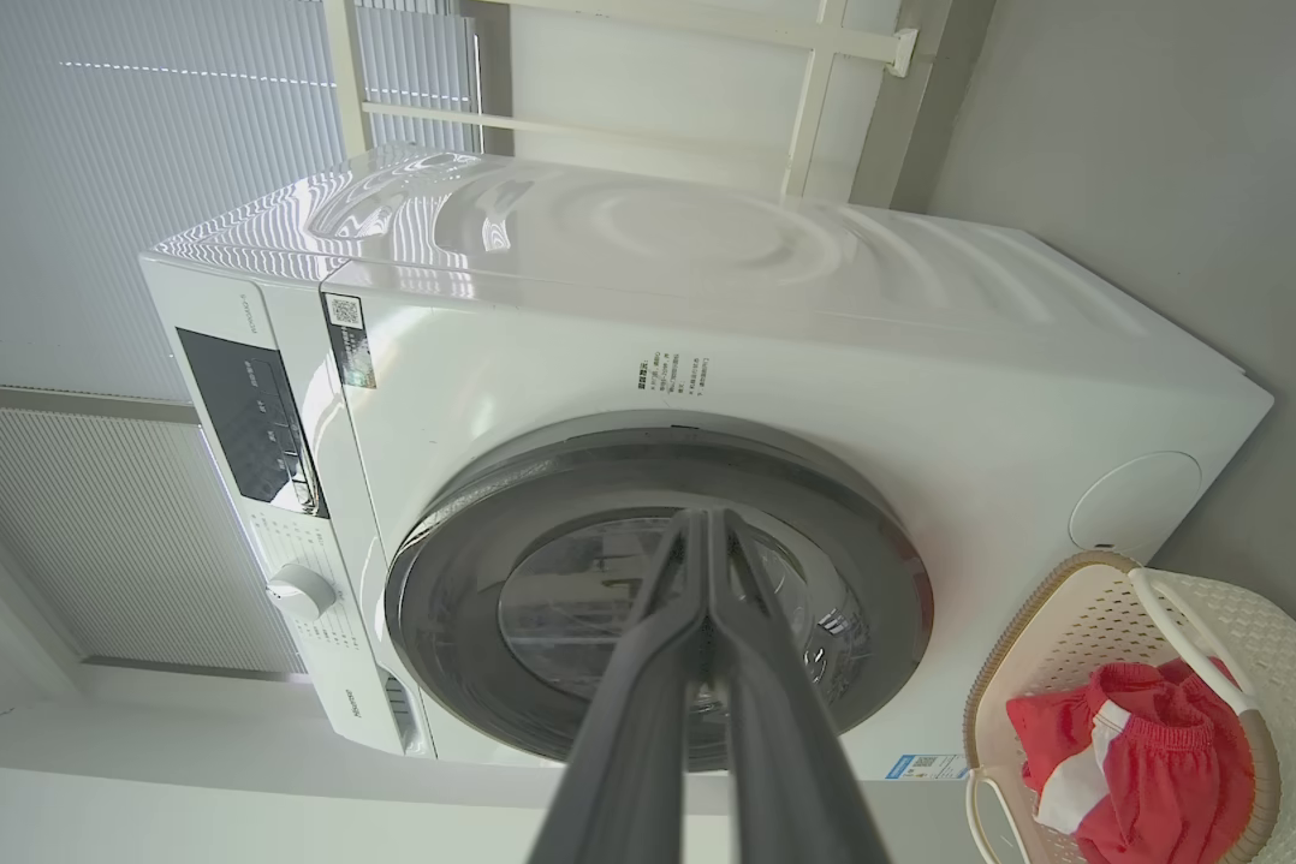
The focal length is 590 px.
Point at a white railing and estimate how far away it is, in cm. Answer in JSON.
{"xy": [830, 42], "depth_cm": 93.9}
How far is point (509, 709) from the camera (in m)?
0.568
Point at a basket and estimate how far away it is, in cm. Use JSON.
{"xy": [1113, 613], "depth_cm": 46.2}
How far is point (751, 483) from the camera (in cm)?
39.1
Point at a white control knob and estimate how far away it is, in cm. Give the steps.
Position in the image: (301, 591)
Edge pixels: (279, 571), (321, 614)
Size in pixels = √((321 − 279)² + (614 − 571)²) = 60 px
Real size ≈ 5.3 cm
Distance = focal length × real size / size in pixels = 590 × 5.3 / 60 = 52.1 cm
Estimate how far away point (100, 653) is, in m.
1.792
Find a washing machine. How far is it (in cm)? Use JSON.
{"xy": [521, 355], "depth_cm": 38.1}
